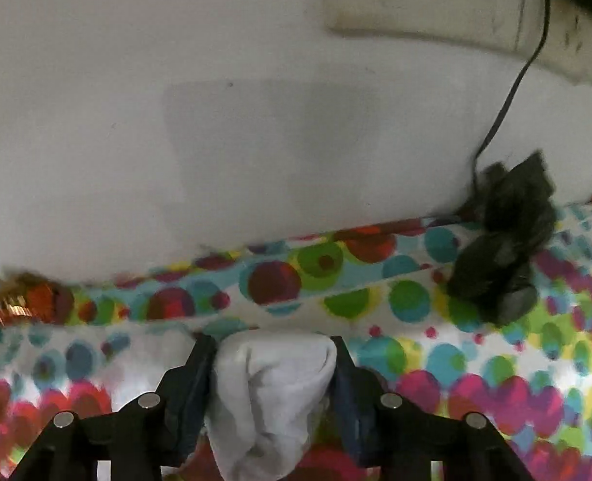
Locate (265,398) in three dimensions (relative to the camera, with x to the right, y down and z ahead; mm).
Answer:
(-9, 51, 87)

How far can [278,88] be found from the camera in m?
0.101

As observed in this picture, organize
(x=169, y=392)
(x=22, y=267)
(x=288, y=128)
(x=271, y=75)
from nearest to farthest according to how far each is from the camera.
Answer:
(x=169, y=392), (x=271, y=75), (x=288, y=128), (x=22, y=267)

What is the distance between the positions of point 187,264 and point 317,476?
0.135m

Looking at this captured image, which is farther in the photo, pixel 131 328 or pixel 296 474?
pixel 131 328

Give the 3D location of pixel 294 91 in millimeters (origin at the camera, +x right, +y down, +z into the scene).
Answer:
(0, -57, 103)

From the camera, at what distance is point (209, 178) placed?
12.9cm

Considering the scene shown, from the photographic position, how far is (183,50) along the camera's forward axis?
3.21 inches

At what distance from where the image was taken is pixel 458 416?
0.361 ft

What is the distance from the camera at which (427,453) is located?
0.053 m

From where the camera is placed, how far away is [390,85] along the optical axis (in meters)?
0.105

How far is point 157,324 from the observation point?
0.146 metres

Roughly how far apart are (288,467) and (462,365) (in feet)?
0.321

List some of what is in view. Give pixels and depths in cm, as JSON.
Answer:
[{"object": "rolled white sock", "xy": [267, 404], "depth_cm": 8.6}, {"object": "orange foil wrapper", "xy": [23, 303], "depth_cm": 13.9}, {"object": "dotted cloth", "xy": [490, 375], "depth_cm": 11.9}]

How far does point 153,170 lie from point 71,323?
11.9 cm

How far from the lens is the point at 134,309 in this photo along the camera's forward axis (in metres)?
0.152

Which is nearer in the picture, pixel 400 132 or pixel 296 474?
pixel 296 474

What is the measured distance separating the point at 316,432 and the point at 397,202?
5.01 inches
